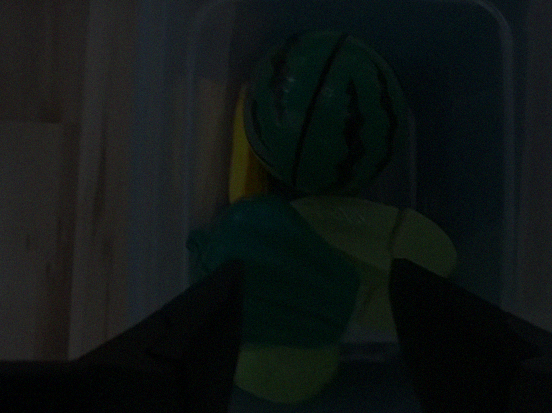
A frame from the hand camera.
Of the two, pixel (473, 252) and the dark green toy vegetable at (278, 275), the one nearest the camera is the dark green toy vegetable at (278, 275).
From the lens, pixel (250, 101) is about 14.9 cm away.
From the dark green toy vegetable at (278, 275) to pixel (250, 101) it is 6.5 cm.
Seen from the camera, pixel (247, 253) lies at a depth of 11.9 cm.
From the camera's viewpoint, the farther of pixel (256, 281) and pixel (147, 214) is pixel (147, 214).
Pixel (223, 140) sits 19.9 cm from the camera.
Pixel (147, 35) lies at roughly 20.6 cm from the camera.
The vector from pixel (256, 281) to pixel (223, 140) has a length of 9.7 cm.
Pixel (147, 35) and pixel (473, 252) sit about 18.0 cm from each other.
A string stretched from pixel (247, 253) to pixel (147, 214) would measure 10.2 cm.
